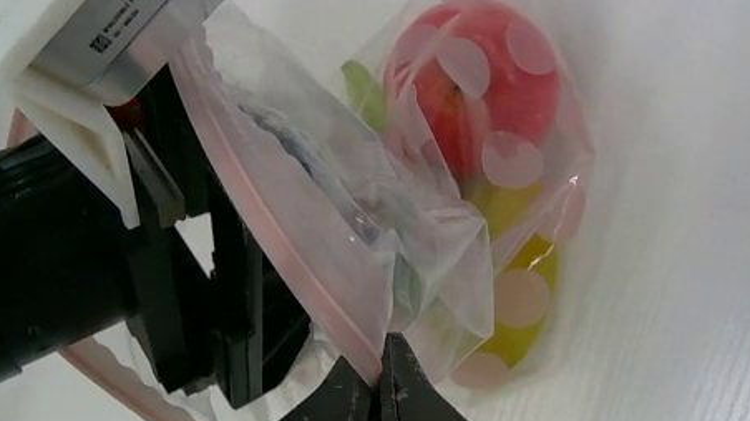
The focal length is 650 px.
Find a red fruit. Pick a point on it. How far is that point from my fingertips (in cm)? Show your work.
Where the fingertips would meet: at (378, 345), depth: about 14.9 cm
Red fruit: at (478, 65), depth: about 30.3 cm
Ahead = object depth - fingertip depth = 30.3 - 14.9 = 15.4 cm
Right of the fingertips: about 4.3 cm
Down from the fingertips: about -11.0 cm
Distance = sqrt(ahead^2 + right^2 + down^2) = sqrt(15.4^2 + 4.3^2 + (-11.0)^2) = 19.4 cm
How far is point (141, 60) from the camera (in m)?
0.128
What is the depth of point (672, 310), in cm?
30.3
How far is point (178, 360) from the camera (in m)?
0.195
